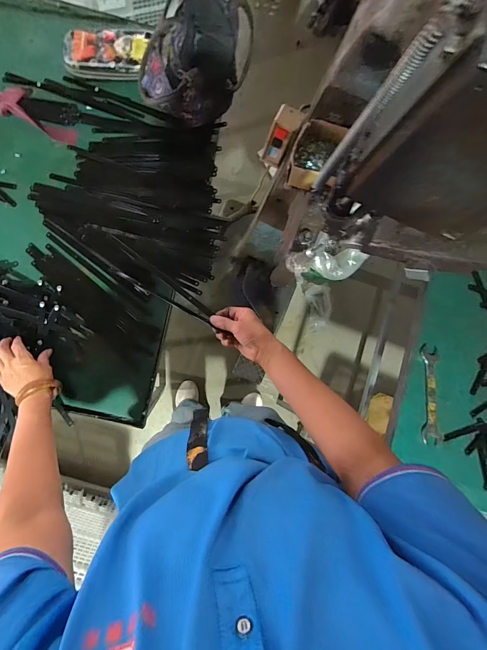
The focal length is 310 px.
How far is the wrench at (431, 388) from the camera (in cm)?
65.0
